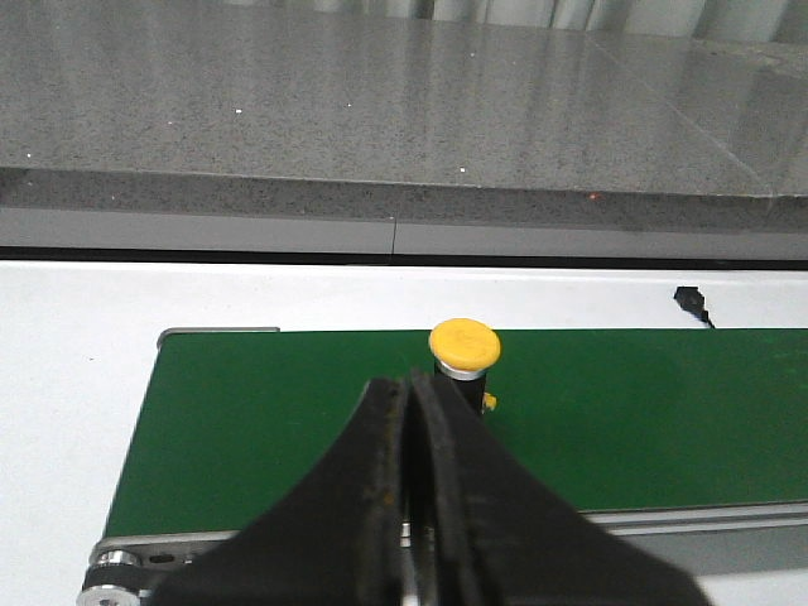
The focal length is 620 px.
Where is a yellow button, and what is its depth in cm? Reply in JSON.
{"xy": [463, 344], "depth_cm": 30.2}
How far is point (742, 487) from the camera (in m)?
0.357
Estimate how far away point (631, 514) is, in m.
0.341
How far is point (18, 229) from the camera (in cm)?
57.6
